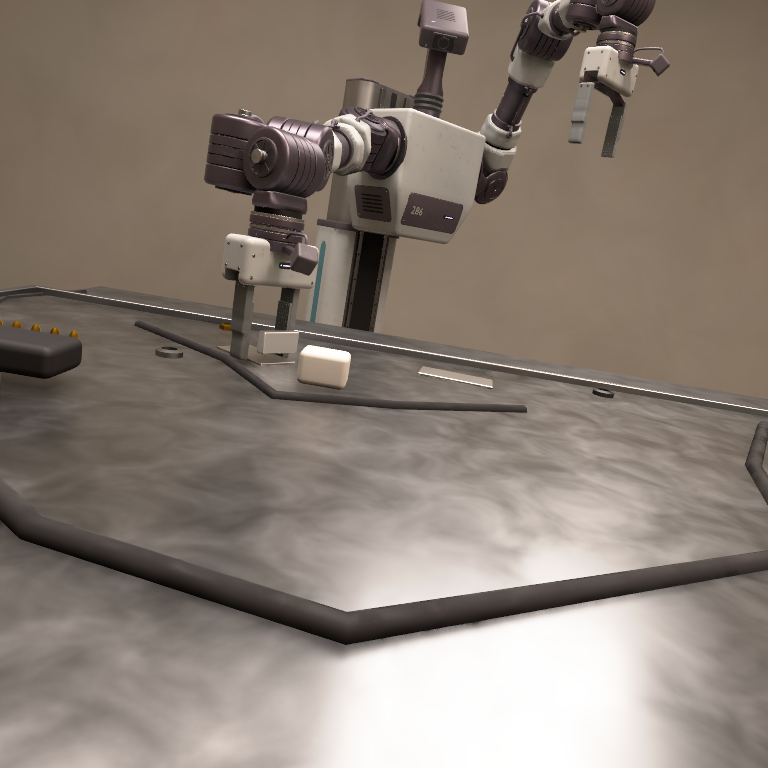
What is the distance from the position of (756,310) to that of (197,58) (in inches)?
92.33

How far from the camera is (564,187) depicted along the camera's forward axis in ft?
8.075

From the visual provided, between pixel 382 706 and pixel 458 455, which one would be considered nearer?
pixel 382 706

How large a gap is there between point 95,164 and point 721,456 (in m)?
2.490

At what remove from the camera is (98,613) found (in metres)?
0.271

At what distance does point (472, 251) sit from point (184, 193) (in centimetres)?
113.7

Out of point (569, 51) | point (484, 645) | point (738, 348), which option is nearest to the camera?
point (484, 645)

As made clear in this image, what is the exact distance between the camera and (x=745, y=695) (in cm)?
29.0

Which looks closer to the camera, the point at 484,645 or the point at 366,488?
the point at 484,645

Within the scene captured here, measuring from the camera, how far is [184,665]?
249 millimetres

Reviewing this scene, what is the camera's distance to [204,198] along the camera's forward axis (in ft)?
8.214

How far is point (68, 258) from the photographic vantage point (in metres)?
2.568

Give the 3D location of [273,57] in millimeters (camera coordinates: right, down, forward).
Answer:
(-407, -1203, 2385)

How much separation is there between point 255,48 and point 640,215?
1572 mm

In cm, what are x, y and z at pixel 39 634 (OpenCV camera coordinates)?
(-13.4, 9.8, 25.2)

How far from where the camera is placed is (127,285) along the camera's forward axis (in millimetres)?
2586

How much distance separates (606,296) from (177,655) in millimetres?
2527

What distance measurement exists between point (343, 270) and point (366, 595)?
1.293m

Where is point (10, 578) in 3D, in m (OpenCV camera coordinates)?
(-0.164, 0.085, 0.284)

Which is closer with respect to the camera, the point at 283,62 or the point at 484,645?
the point at 484,645

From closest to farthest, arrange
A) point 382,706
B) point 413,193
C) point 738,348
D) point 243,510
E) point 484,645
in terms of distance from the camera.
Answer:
point 382,706 < point 484,645 < point 243,510 < point 413,193 < point 738,348

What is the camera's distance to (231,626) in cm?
27.7

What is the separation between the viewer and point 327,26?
7.734 ft
